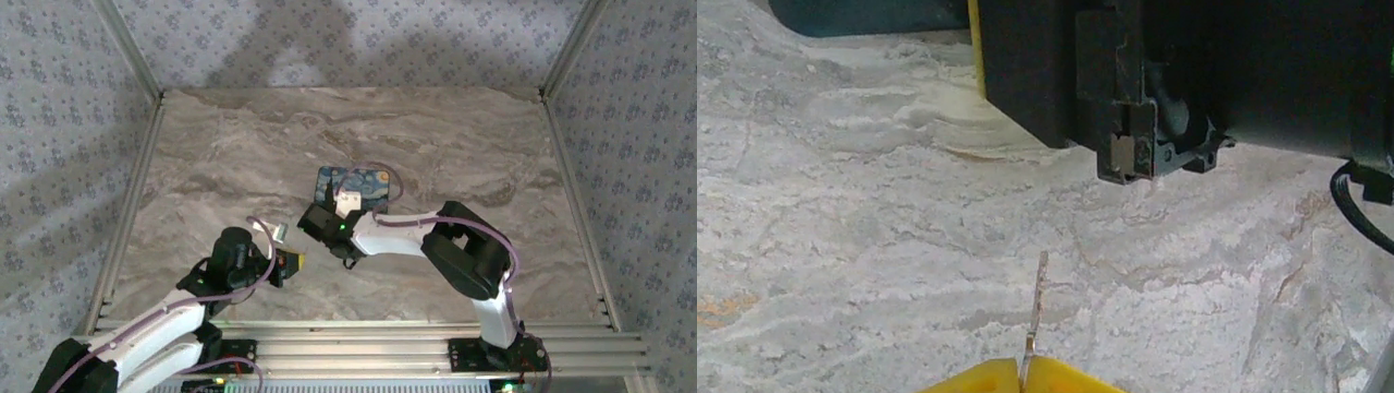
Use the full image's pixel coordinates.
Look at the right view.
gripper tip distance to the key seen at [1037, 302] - 8.3 centimetres
